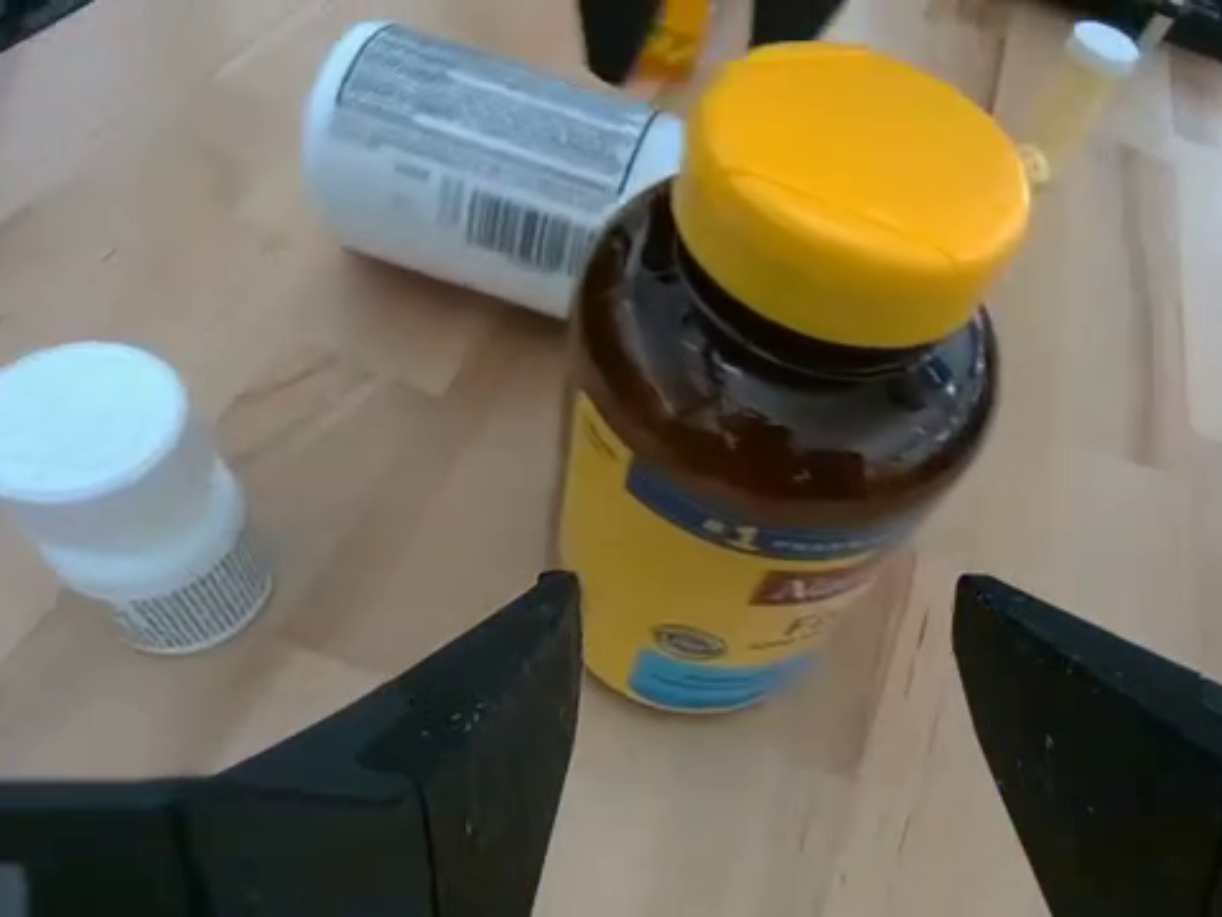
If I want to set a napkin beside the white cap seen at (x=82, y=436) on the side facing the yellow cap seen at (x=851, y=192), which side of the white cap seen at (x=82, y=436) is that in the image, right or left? right
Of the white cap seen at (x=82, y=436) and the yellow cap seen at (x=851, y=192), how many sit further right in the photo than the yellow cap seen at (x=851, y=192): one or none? none
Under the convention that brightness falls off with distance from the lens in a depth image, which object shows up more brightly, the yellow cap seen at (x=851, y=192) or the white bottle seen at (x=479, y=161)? the yellow cap
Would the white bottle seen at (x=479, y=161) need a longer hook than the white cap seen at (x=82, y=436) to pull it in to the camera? yes
